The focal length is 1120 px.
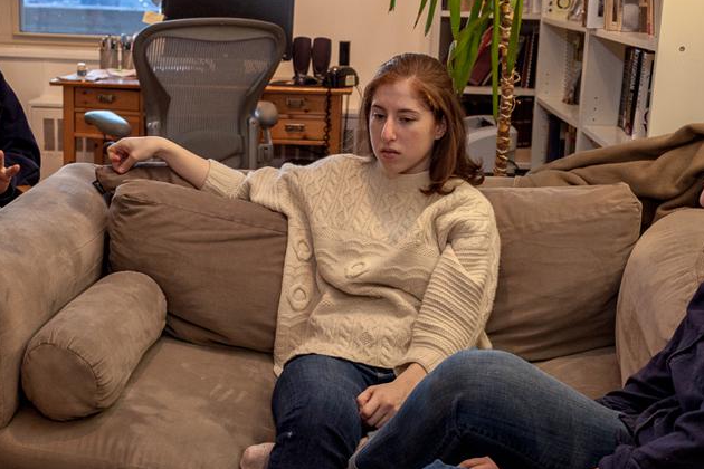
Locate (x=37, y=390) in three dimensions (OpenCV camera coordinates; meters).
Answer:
(-0.51, 0.25, 1.79)

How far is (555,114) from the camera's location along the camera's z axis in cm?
423

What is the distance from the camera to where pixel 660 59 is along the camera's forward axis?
2.77 meters

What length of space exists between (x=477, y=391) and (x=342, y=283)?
23.6 inches

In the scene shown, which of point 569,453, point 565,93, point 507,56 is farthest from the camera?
point 565,93

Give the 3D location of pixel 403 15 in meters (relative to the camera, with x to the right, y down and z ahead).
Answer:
(0.23, -0.96, 4.95)

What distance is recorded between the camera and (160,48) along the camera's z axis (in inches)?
150

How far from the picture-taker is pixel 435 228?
6.73 ft

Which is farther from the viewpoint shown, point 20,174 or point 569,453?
point 20,174

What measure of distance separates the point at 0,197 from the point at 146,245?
40cm

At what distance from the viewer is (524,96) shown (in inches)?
190

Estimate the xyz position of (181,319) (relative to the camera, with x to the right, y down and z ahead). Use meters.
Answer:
(-0.34, 0.17, 2.20)

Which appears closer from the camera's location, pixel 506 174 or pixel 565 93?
pixel 506 174

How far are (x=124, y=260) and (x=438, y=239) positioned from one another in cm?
62

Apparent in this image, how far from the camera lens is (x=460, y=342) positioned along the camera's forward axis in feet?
6.36

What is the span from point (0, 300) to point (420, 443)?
71 centimetres

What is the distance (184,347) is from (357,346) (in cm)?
38

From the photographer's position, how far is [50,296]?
76.9 inches

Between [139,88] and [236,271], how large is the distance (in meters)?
2.23

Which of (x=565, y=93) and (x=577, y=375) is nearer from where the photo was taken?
(x=577, y=375)

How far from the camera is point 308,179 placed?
2189 millimetres

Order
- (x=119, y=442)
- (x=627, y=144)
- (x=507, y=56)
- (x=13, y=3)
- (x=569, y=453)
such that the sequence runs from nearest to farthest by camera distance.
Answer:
1. (x=569, y=453)
2. (x=119, y=442)
3. (x=627, y=144)
4. (x=507, y=56)
5. (x=13, y=3)

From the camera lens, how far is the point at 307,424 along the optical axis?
172 centimetres
